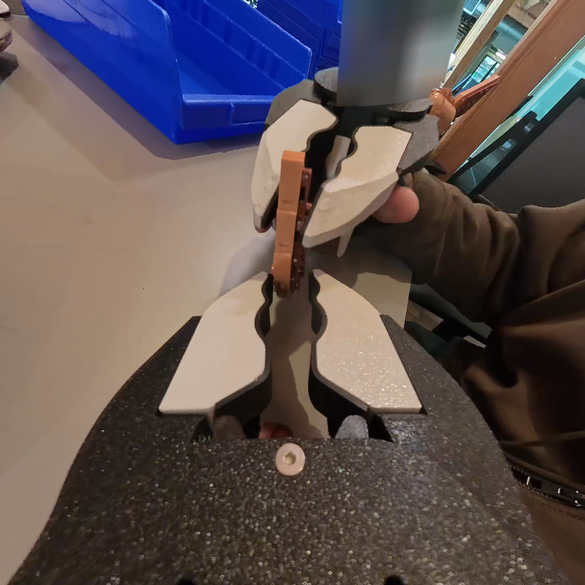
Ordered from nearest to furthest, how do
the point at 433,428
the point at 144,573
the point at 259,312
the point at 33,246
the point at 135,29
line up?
1. the point at 144,573
2. the point at 433,428
3. the point at 259,312
4. the point at 33,246
5. the point at 135,29

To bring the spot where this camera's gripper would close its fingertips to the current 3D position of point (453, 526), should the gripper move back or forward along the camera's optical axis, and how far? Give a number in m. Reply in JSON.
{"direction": "back", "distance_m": 0.103}

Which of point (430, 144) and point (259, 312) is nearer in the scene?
point (259, 312)

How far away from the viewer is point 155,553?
0.127 feet

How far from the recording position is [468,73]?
4446mm

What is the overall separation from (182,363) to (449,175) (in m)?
1.865

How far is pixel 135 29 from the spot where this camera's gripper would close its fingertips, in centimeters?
26.1

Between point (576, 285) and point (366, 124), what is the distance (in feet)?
0.818

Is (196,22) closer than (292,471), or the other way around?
(292,471)

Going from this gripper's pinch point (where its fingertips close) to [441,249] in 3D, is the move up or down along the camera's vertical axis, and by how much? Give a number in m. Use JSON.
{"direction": "up", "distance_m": 0.039}

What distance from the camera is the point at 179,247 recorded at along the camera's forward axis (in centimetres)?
19.6

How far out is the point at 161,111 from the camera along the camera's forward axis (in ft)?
0.814

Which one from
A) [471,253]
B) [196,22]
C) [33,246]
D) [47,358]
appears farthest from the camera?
[196,22]

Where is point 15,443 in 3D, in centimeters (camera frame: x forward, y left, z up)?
(10.6, 12.0, -6.5)

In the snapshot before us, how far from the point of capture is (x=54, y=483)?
10.4 cm

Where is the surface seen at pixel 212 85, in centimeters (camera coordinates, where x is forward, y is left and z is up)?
(38.5, 12.5, 32.5)

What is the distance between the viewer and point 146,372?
7.3 centimetres

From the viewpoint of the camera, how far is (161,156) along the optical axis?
0.250m

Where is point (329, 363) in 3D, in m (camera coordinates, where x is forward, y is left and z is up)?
(0.075, -0.011, -0.022)

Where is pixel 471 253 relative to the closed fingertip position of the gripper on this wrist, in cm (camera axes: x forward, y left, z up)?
(13.7, -20.5, 3.6)

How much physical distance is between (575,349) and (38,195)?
428 millimetres

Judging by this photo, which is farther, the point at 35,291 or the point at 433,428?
the point at 35,291

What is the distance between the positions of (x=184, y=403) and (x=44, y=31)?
1.603 feet

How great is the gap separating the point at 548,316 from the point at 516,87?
158.8cm

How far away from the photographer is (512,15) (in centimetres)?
398.4

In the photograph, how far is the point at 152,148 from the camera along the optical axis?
0.252 m

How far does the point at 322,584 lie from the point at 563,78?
5.436 meters
